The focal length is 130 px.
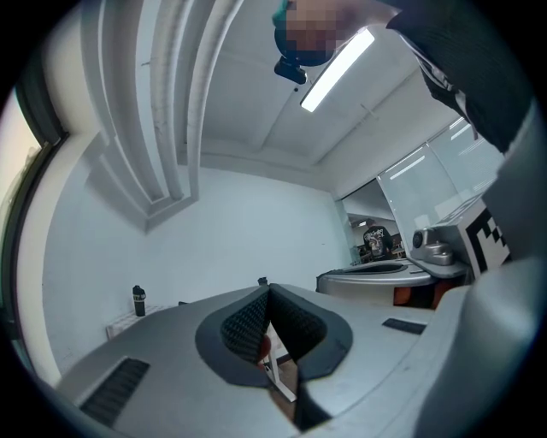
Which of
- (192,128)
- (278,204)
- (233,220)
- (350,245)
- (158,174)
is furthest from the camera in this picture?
(350,245)

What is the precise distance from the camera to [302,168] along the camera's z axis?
9.476 ft

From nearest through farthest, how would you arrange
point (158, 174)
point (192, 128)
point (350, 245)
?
point (192, 128) → point (158, 174) → point (350, 245)

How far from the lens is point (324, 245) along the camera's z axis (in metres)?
2.052

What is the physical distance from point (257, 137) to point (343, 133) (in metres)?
1.908

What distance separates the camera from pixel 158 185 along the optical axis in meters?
1.043

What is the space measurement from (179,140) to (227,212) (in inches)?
62.41

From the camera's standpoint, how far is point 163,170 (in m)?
0.875

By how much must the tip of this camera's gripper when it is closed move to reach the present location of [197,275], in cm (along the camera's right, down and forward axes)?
(-77.7, 53.5, 100.0)

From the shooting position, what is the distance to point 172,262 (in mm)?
1041

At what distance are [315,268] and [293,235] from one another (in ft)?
1.957

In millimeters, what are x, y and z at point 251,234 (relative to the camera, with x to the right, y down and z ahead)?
(-285, 219, 1561)

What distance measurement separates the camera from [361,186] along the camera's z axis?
2429mm

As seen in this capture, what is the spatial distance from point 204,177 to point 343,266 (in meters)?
2.643

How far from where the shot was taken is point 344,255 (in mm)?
2196

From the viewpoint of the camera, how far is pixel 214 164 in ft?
6.176

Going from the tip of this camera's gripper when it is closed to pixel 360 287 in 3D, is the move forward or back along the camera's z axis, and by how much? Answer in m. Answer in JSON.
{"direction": "back", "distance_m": 0.021}

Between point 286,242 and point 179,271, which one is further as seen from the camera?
point 286,242

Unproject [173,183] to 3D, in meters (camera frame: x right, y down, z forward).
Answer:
(-0.994, -0.329, 1.046)

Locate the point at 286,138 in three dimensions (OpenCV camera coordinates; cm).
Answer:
(24.7, -164.2, 242.4)

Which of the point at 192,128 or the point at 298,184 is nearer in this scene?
the point at 192,128

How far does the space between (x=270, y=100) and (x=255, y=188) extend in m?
1.454

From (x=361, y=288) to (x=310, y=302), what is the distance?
5.4 cm

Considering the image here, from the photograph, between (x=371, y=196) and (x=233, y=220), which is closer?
(x=233, y=220)

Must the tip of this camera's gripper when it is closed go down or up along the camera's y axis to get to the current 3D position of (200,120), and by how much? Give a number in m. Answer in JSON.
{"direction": "up", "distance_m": 0.643}

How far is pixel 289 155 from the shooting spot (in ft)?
9.417

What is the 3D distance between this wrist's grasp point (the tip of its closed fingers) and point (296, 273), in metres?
1.681
